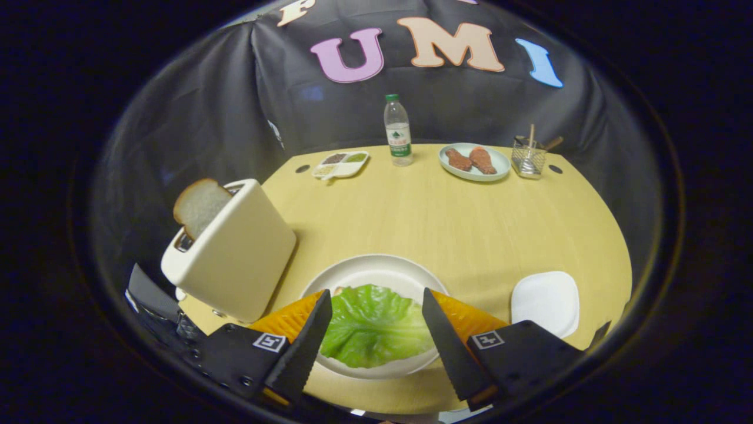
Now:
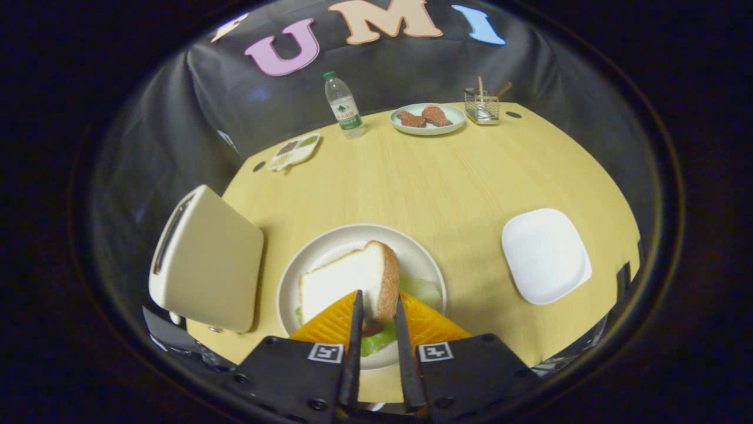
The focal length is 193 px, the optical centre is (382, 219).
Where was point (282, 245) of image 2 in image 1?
[312, 255]
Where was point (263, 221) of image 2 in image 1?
[298, 224]
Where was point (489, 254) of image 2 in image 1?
[499, 303]
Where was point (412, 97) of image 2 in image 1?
[462, 133]
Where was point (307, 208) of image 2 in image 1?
[343, 225]
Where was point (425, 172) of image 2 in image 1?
[461, 217]
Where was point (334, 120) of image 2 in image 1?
[385, 142]
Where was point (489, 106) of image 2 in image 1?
[535, 159]
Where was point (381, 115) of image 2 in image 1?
[430, 147]
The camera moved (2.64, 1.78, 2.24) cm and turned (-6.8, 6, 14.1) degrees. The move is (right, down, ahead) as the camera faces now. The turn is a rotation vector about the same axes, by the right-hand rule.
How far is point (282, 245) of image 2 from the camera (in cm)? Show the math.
Match in image 1: (312, 255)
Lens distortion: too large to triangulate
Estimated depth ≈ 30.1 cm
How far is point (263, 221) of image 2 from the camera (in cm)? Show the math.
Match in image 1: (298, 224)
Lens distortion: too large to triangulate
Estimated depth ≈ 35.5 cm
